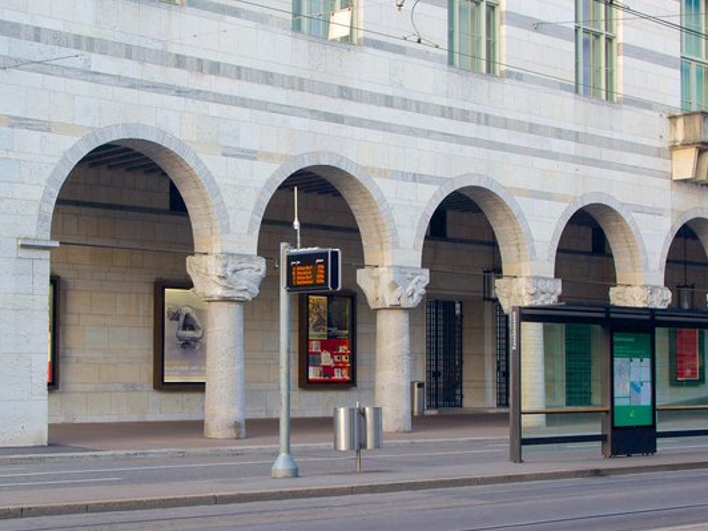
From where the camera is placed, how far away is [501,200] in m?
32.3

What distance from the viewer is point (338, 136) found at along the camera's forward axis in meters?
28.8

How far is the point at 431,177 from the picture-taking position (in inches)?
1214

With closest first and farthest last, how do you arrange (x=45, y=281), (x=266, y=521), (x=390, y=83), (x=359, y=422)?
(x=266, y=521) < (x=359, y=422) < (x=45, y=281) < (x=390, y=83)

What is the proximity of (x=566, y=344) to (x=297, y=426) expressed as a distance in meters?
11.0

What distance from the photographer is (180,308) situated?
107 ft

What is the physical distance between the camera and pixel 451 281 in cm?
3910

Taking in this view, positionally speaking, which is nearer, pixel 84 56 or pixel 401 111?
pixel 84 56

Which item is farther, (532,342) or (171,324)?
(171,324)

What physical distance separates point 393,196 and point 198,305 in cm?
618

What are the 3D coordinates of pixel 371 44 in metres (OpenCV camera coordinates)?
(0.40, -4.92, 29.52)

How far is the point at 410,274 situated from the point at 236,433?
5.97 metres

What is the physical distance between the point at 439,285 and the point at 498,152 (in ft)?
23.8

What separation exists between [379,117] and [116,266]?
7.27 metres

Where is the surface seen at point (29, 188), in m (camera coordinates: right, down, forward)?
(-5.83, -1.39, 23.60)

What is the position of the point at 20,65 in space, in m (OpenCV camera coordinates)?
(-5.98, -3.58, 23.50)

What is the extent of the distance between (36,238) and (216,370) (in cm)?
493

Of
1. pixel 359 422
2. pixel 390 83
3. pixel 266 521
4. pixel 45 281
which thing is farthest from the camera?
pixel 390 83

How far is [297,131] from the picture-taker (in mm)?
28054

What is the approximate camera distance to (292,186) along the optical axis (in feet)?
113

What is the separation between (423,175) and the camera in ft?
101

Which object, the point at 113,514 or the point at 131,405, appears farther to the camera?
the point at 131,405

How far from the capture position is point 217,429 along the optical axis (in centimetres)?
2652
